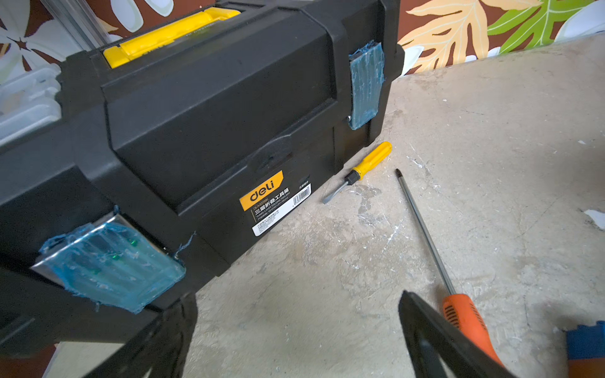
the screwdriver located at <383, 150> z distance from camera: 29 centimeters.
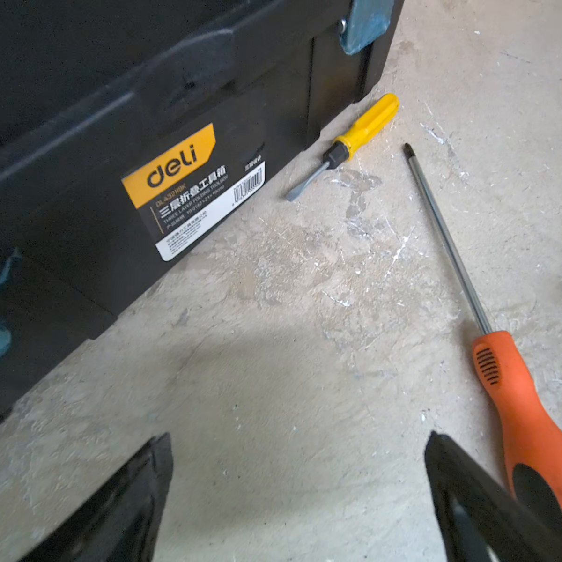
the black toolbox located at <70, 133> z distance from camera: 10 centimeters.
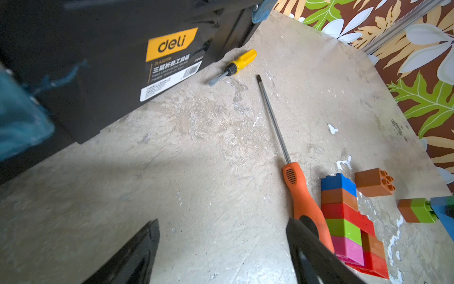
the longer blue brick located at <338, 181> z distance from camera: 23 centimeters.
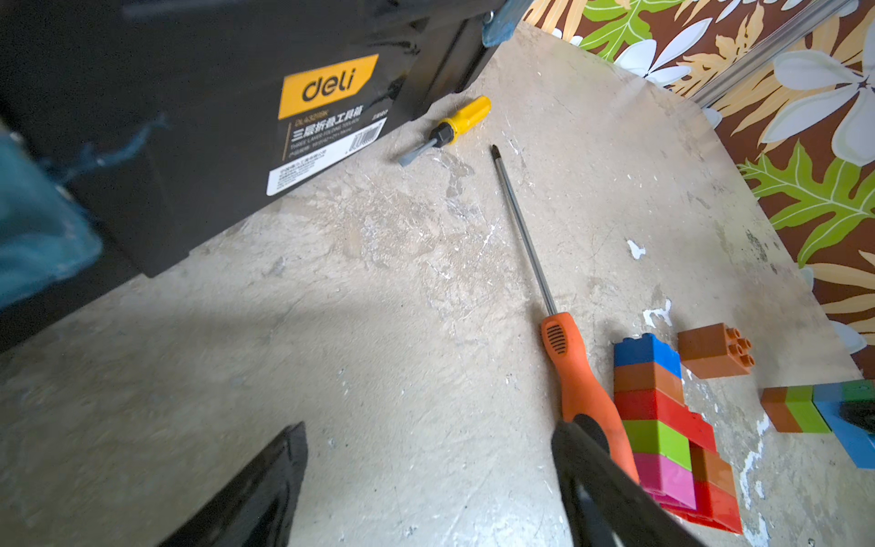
the longer blue brick located at <636, 350> z distance from camera: 24 centimeters.
